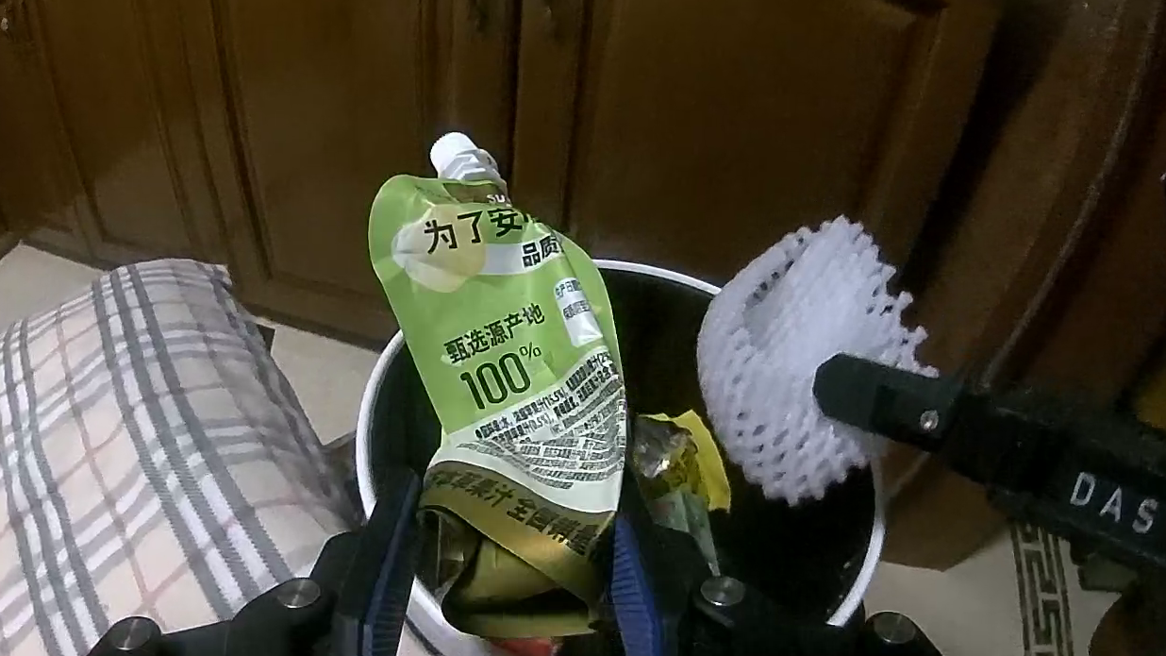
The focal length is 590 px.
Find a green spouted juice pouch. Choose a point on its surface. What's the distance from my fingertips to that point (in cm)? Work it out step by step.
Where the fingertips would meet: at (511, 495), depth ≈ 13.1 cm
Green spouted juice pouch: at (500, 304), depth ≈ 11.7 cm
Ahead = object depth − fingertip depth = 11.7 − 13.1 = -1.4 cm
Right of the fingertips ≈ -0.2 cm
Down from the fingertips ≈ -4.2 cm
Total distance = √(ahead² + right² + down²) = √((-1.4)² + (-0.2)² + (-4.2)²) = 4.4 cm
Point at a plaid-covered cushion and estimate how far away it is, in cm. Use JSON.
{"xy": [55, 534], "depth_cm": 16.0}
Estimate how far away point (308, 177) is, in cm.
68.1
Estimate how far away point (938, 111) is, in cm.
42.1
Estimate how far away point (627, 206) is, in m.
0.60
